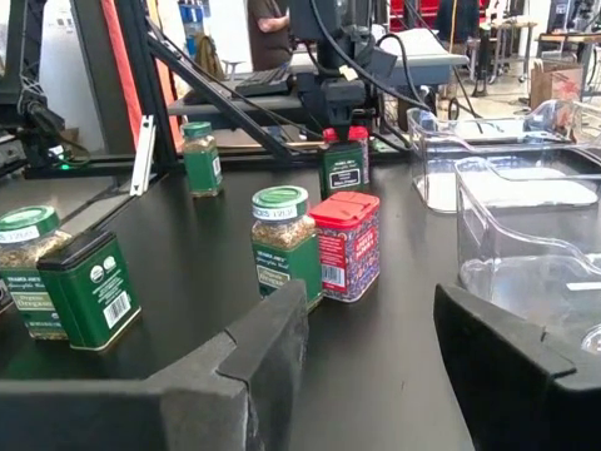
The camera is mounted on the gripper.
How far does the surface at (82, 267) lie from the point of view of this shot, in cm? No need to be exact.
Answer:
That's 33 centimetres.
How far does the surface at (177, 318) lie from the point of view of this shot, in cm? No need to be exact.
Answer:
That's 39 centimetres.
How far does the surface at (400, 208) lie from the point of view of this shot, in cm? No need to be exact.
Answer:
That's 57 centimetres.
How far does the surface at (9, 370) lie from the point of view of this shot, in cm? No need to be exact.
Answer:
That's 34 centimetres.
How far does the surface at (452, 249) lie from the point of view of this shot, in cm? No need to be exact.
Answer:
That's 46 centimetres.
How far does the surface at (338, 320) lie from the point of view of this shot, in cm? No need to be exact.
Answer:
That's 36 centimetres.
